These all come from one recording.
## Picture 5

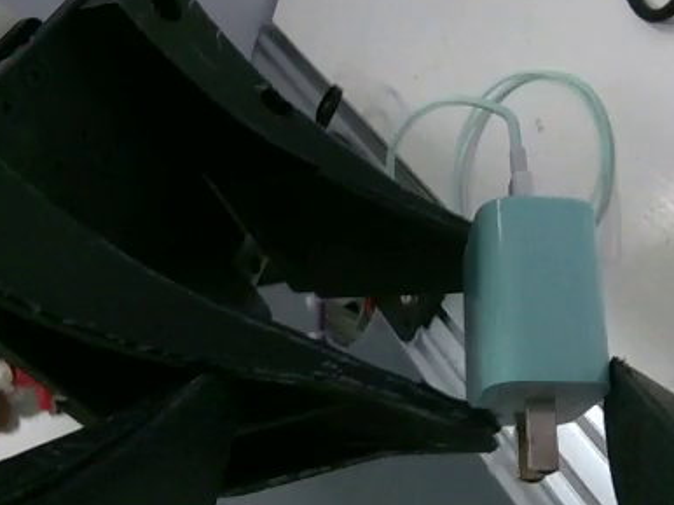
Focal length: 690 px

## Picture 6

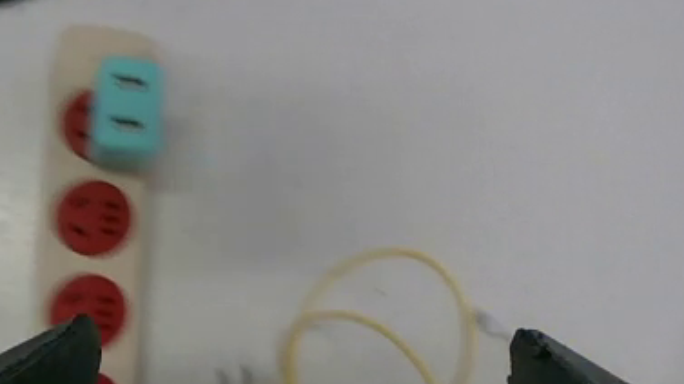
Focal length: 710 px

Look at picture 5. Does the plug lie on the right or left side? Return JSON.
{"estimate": "right"}
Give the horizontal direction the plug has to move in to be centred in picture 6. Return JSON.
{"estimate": "right"}
